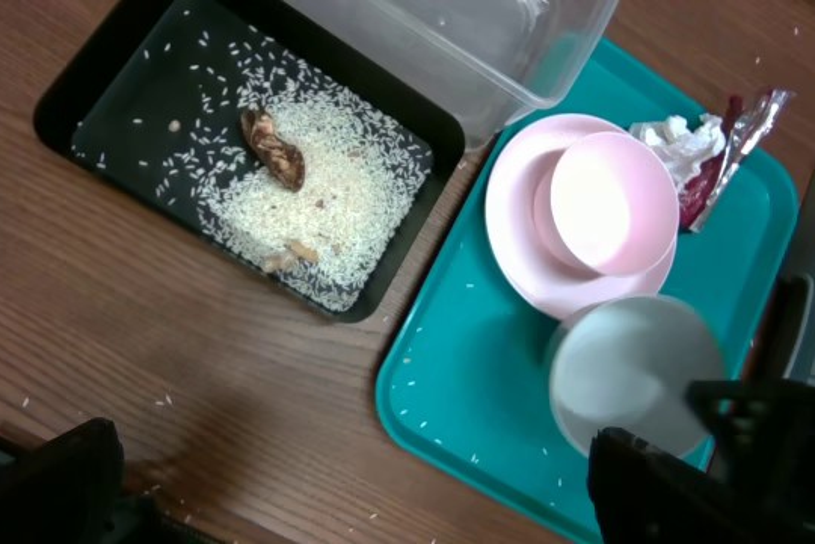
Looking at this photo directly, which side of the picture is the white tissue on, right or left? right
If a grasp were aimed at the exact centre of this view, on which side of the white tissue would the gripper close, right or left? left
